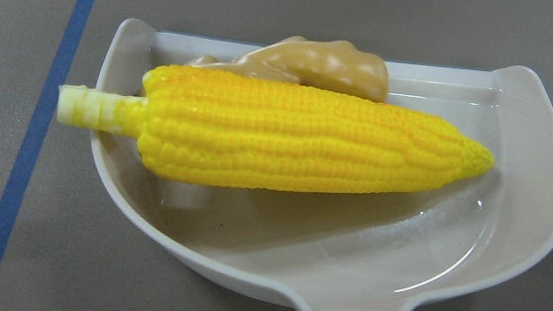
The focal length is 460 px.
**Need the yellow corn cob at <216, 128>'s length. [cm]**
Around 20.8 centimetres.

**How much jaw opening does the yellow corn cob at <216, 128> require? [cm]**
Around 4.7 centimetres.

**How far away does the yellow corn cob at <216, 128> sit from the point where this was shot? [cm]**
Around 18.2 centimetres.

